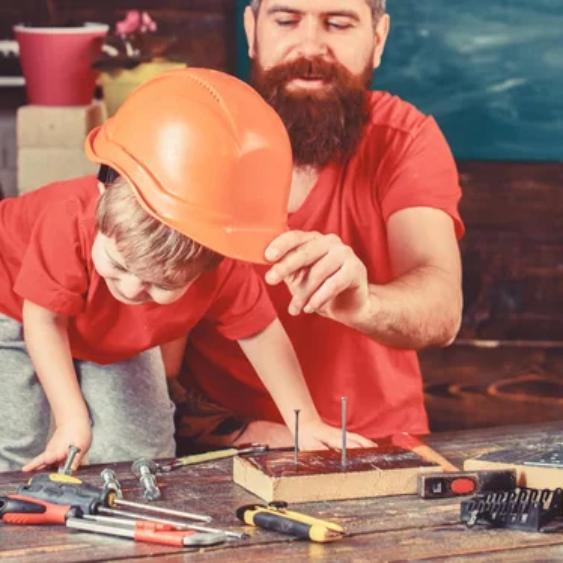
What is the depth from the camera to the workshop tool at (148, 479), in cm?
215.4
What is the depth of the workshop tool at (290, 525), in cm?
195.0
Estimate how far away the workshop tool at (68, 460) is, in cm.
228.1
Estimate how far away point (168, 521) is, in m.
1.97
